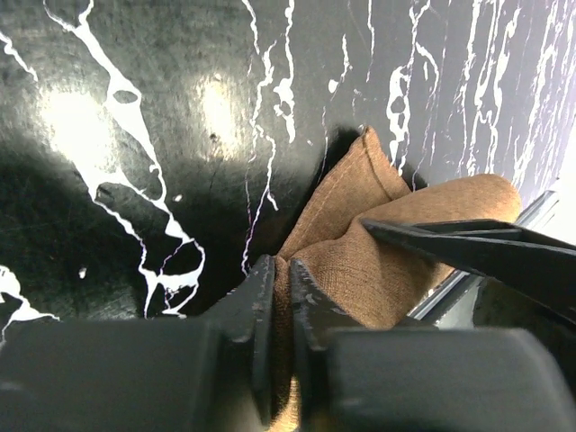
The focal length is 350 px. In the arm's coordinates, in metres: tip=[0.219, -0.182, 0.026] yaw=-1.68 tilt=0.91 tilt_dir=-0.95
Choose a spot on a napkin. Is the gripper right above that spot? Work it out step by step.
Napkin: at (385, 279)
Spot straight below the gripper: (257, 252)
Gap right in the image ≈ 0.049 m
Gap up in the image ≈ -0.017 m
Image right, in the arm's axes = (cos(yaw), sin(yaw)) = (cos(-1.68), sin(-1.68)) = (-0.109, -0.994)
Image up, in the arm's axes = (-sin(yaw), cos(yaw)) = (0.994, -0.109)
Move = gap right × image right + gap up × image up = 0.049 × (-0.109, -0.994) + (-0.017) × (0.994, -0.109) = (-0.022, -0.047) m
Target = tip + move = (0.219, -0.182) + (-0.022, -0.047) = (0.197, -0.229) m
Length of the move = √((-0.022)² + (-0.047)²) = 0.052 m
Lined up (within 0.02 m)? 0.052 ≥ 0.02, so no
